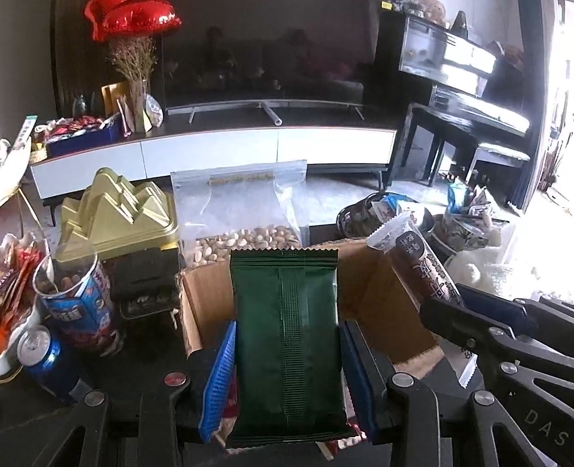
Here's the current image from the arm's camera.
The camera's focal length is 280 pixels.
Distance of the point at <511, 291> from camera < 20 centimeters? -> no
How far is the point at <180, 41> to the point at <477, 60> in centimeters? No need to be exact. Use a full sentence. -> The segment joining the point at <180, 41> and the point at <477, 60> has a length of 188 centimeters.
Distance between the point at <209, 104> and the point at <511, 291> please
Give it in centimeters. No need to be exact. Use a full sentence. -> The real-world distance between the point at <209, 104> and the point at <511, 291> is approximately 153 centimeters.
Range to the point at <205, 133> in centimeters? No need to be exact. Use a full sentence. -> From the lens, the point at <205, 133> is about 119 centimeters away.
Which is at a greater distance from the camera, the point at <477, 60> or the point at <157, 72>? Use a full sentence. -> For the point at <477, 60> versus the point at <157, 72>, the deeper object is the point at <477, 60>.
Relative to the camera, is the point at <212, 25> farther off than the point at <209, 104>? -> no
